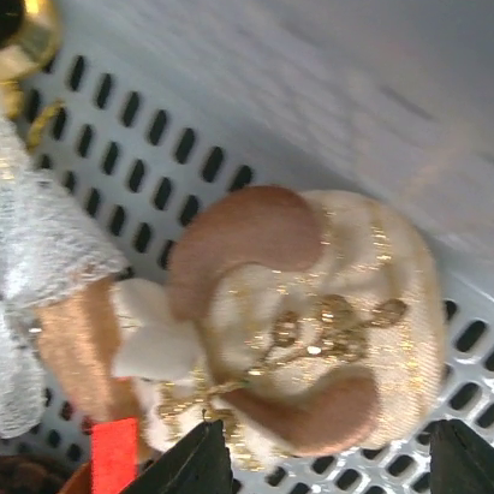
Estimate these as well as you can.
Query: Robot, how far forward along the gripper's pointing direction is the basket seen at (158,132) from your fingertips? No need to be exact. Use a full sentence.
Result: Only counting the approach direction, the basket is forward of the fingertip plane by 2 in.
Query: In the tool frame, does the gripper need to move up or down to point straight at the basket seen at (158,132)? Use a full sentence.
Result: For pointing at the basket seen at (158,132), the required vertical shift in the end effector's frame is up.
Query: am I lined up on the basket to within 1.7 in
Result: no
